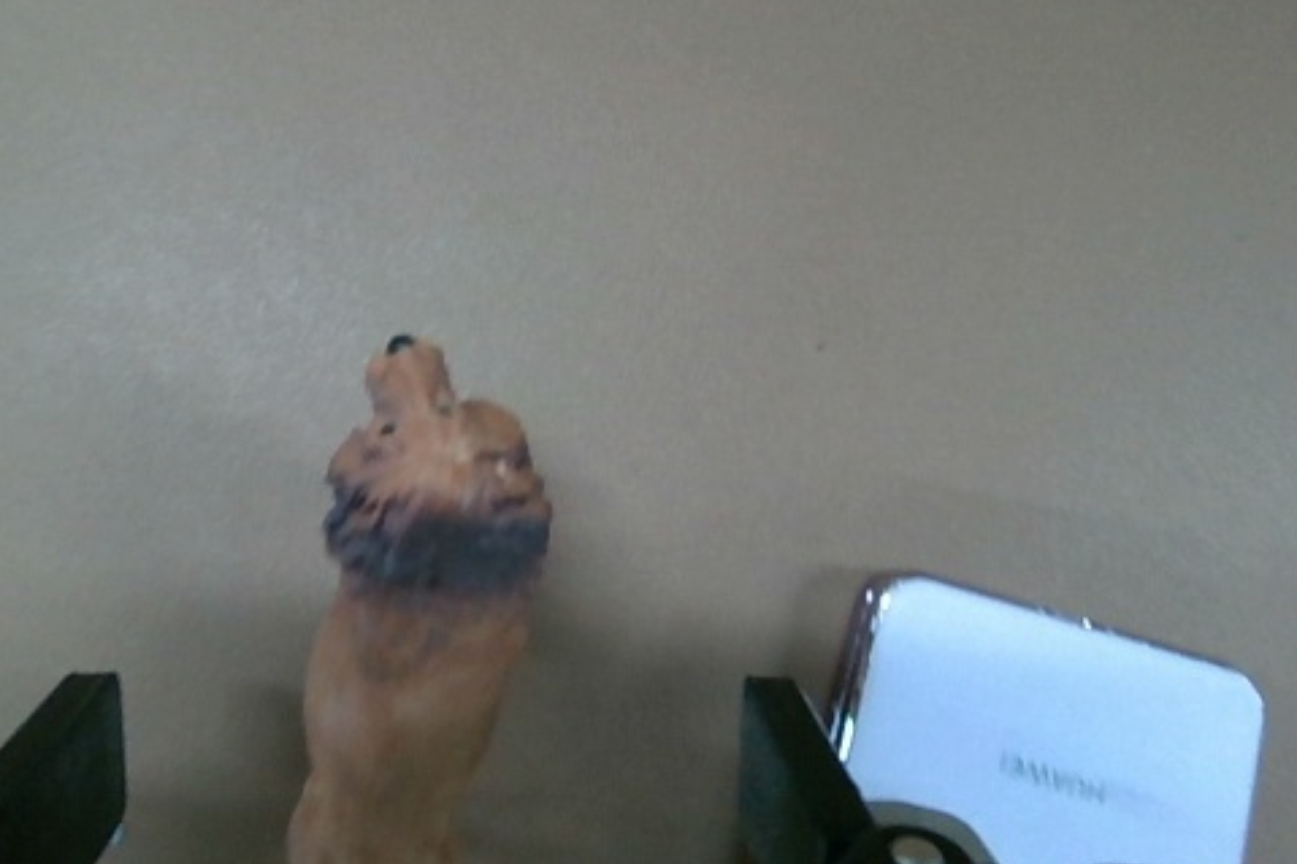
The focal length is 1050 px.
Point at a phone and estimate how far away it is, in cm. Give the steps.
Pixel: (1073, 740)
Edges: (835, 694), (1249, 814)
Apparent span = √((1249 - 835)² + (814 - 694)²) = 431 px
Actual span ≈ 8.0 cm
Distance from the camera = focal length · actual span / apparent span = 1050 · 8.0 / 431 = 19.5 cm
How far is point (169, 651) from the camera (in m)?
0.201
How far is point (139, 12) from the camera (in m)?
0.221
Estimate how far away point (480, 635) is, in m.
0.149
